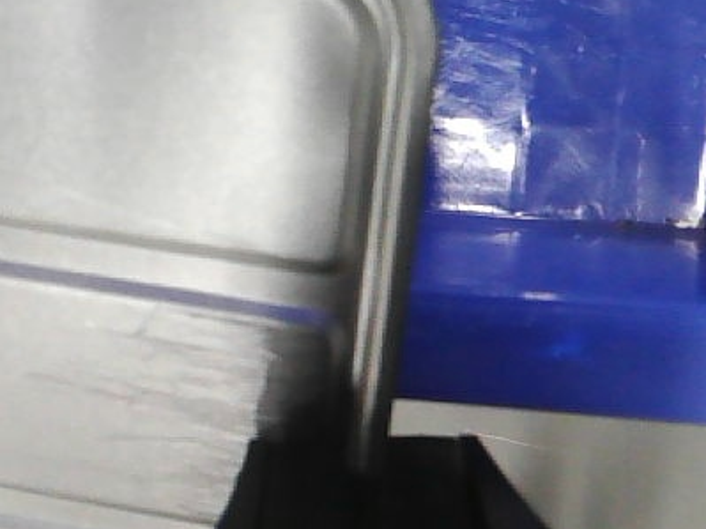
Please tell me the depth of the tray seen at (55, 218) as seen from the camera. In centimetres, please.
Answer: 11.2cm
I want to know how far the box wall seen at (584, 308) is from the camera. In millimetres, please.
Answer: 129mm
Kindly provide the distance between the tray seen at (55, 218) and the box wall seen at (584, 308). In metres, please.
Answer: 0.075m
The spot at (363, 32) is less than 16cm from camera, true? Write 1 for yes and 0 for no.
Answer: 1
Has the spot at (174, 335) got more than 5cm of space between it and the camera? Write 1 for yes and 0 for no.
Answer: 1
